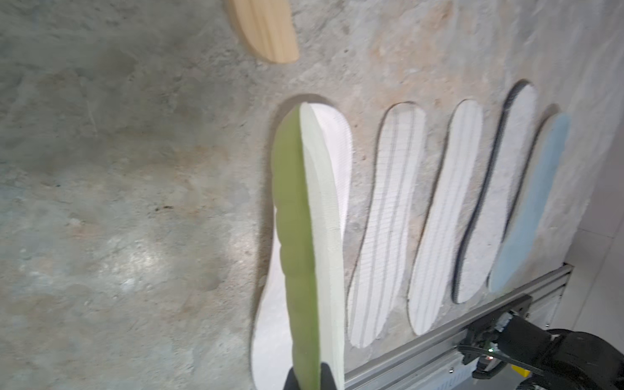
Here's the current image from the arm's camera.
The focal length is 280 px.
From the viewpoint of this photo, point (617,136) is 58.4cm away.
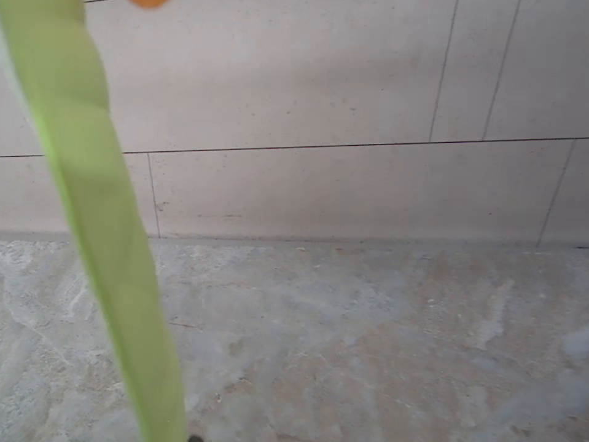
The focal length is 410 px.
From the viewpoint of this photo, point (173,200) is 38.2cm away.
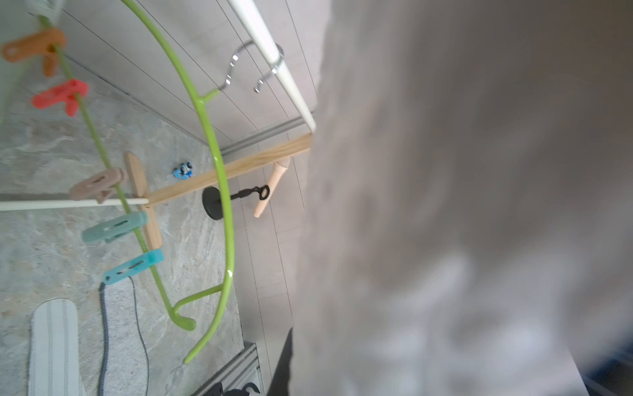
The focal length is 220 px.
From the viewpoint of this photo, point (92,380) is 36.2cm away.
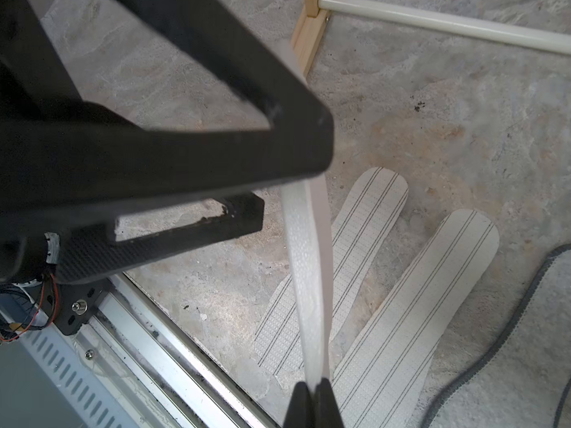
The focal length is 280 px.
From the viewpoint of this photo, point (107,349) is 30.7cm away.
